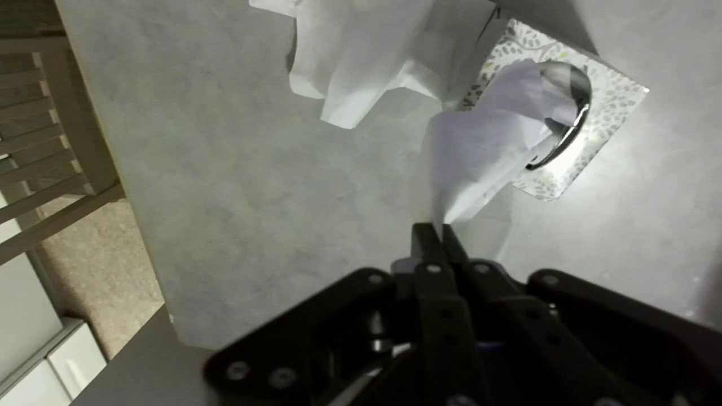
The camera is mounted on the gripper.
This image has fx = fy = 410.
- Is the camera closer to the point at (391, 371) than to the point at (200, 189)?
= yes
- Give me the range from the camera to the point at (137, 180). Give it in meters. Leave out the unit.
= 0.638
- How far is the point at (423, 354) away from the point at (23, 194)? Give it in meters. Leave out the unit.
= 1.054
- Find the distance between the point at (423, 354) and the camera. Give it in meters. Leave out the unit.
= 0.084
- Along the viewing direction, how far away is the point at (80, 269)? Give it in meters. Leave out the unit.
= 2.061
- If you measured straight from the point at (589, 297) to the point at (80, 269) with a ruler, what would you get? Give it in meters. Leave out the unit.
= 2.453
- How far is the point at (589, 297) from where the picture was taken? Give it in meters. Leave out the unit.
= 0.111
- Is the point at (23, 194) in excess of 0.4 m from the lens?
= yes
